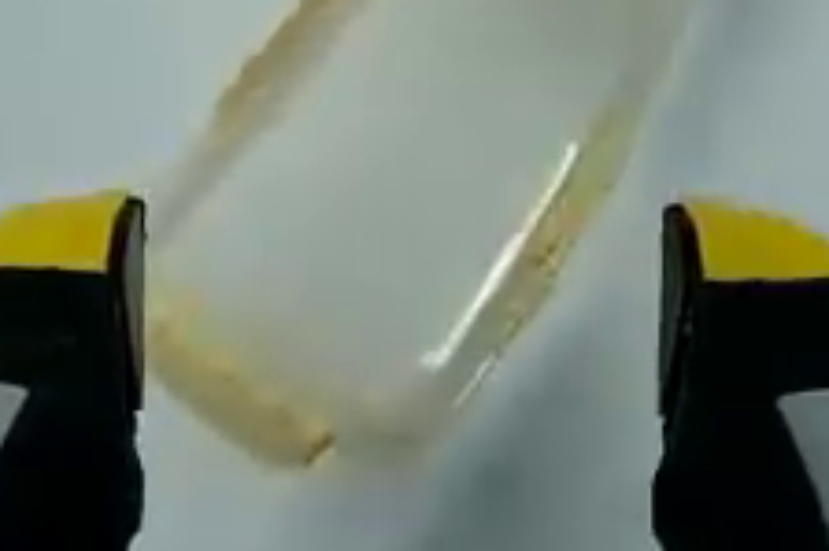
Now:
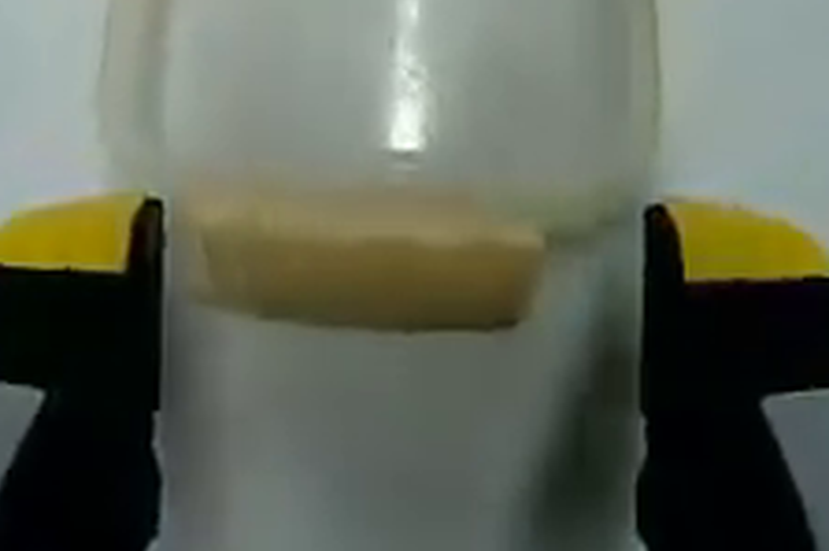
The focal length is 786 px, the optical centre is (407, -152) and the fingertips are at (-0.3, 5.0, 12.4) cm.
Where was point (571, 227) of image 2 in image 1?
[376, 433]
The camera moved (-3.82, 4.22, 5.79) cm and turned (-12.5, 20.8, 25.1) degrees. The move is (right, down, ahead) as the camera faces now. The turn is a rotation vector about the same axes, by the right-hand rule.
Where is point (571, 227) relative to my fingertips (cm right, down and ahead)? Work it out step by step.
Match in image 1: (376, 433)
Lens distortion: too large to triangulate
Depth by eye ≈ 13.9 cm
Right of the camera ≈ 3.2 cm
Down from the camera ≈ 7.4 cm
From the fingertips = (right, down, depth) - fingertips = (3.2, 7.4, 13.9) - (-0.3, 5.0, 12.4) = (3.5, 2.4, 1.5) cm
Would the fingertips close on that exact spot? no
